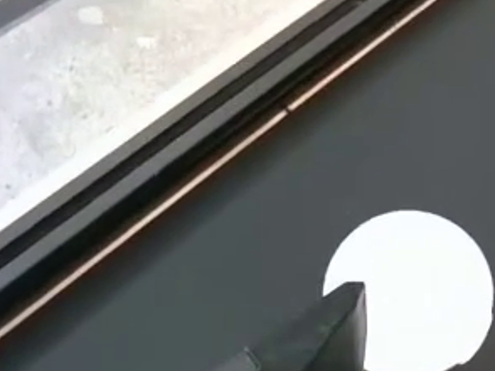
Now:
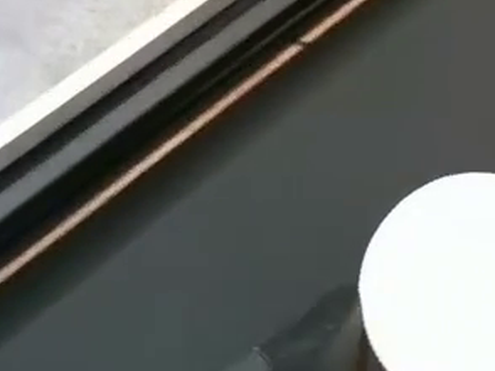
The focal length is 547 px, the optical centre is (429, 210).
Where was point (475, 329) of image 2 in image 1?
[415, 312]
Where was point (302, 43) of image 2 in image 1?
[287, 110]
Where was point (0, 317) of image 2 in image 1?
[43, 335]
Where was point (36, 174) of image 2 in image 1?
[77, 218]
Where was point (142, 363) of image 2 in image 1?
[160, 368]
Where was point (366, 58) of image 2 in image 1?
[337, 122]
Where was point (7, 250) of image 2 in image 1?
[51, 279]
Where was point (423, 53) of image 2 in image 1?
[383, 117]
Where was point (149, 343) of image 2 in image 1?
[165, 351]
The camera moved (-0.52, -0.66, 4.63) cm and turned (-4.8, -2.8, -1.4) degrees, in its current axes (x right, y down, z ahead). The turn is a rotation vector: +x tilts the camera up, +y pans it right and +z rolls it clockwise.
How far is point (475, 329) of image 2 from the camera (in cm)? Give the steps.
In image 1: (415, 312)
Lens distortion: small
Corrected for the turn = (415, 312) rotated by (4.8, 2.8, 1.4) degrees = (440, 265)
Shift in y = 265 - 329 = -64 px
Pixels from centre = 265 - 210 = 55 px
Depth = (focal length * move down - pixels from centre * move ahead) / shift = (547 * (-0.66) - 55 * 4.63) / (-64) = (-361.02 - 254.65) / (-64) = -615.67 / (-64) = 9.6 cm
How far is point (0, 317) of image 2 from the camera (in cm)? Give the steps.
In image 1: (43, 335)
Lens distortion: too large to triangulate
Estimated depth ≈ 15.7 cm
